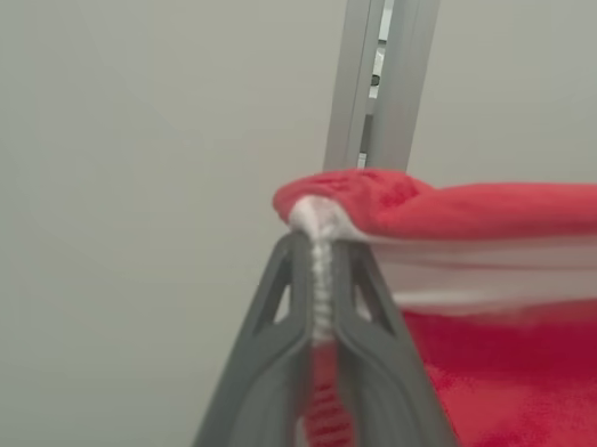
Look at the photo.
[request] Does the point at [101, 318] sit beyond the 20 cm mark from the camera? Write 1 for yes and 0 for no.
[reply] 1
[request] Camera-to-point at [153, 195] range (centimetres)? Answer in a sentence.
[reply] The estimated depth of the point at [153, 195] from the camera is 44.6 cm.
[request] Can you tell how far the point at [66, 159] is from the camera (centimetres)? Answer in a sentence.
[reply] The point at [66, 159] sits 42.4 cm from the camera.
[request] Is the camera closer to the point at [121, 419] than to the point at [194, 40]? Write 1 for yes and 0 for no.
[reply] 0
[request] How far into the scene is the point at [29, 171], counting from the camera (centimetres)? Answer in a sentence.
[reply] The point at [29, 171] has a depth from the camera of 42.2 cm.
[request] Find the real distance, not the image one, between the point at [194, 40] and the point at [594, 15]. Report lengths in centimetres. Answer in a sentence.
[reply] Measured point to point, the point at [194, 40] and the point at [594, 15] are 31.2 cm apart.
